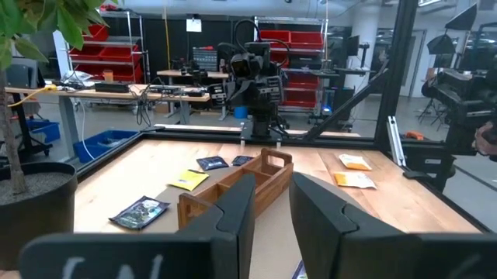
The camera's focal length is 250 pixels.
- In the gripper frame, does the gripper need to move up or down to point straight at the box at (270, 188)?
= down
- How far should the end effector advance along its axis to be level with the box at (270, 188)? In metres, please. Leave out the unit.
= 0.297
